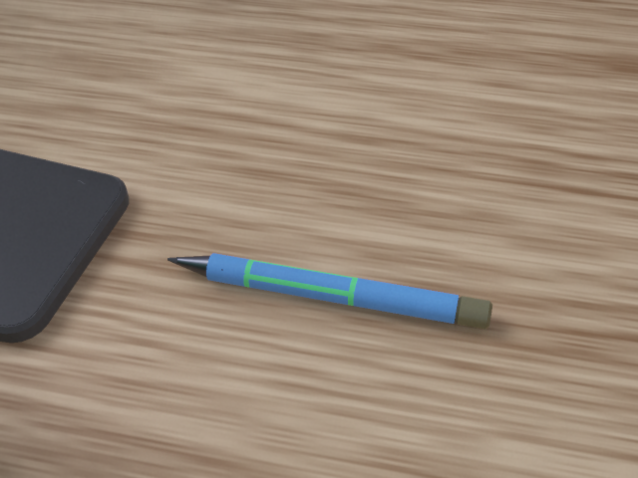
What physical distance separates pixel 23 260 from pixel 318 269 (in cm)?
9.9

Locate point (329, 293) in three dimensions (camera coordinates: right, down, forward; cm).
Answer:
(0.3, 1.7, 27.1)

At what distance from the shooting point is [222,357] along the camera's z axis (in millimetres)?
264

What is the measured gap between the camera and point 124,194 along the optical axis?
30.4 cm

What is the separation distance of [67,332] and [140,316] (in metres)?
0.02

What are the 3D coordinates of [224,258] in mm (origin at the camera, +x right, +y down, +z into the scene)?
(-31, 6, 279)

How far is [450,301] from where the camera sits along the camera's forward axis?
0.868 feet

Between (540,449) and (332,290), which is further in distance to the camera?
(332,290)

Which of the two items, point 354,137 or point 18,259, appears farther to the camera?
point 354,137

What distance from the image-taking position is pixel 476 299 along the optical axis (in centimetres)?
26.5

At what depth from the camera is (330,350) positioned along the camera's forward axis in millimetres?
265

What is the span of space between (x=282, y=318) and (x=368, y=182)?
0.07m

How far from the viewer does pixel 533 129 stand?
331 mm

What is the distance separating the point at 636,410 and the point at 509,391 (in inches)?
1.43

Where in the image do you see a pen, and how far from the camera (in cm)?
[341,289], 27.0 cm

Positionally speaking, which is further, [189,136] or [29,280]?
[189,136]

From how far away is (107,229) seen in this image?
0.972ft

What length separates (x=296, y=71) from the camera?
1.183ft
